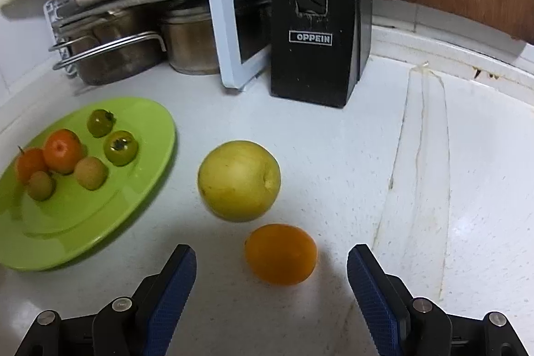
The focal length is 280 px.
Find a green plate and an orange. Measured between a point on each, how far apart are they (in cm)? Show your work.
Green plate: pixel (32, 225), depth ≈ 17.7 cm
Orange: pixel (281, 254), depth ≈ 13.5 cm
Offset in the image plane ≈ 21.3 cm
Depth offset = 17.7 - 13.5 = 4.2 cm
Straight-line distance = sqrt(offset in the image plane^2 + depth offset^2) = sqrt(21.3^2 + 4.2^2) = 21.7 cm
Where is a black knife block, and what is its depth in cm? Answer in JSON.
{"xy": [319, 52], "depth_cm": 24.4}
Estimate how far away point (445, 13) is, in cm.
29.5
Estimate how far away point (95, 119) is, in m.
0.248
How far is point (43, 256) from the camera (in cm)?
14.3
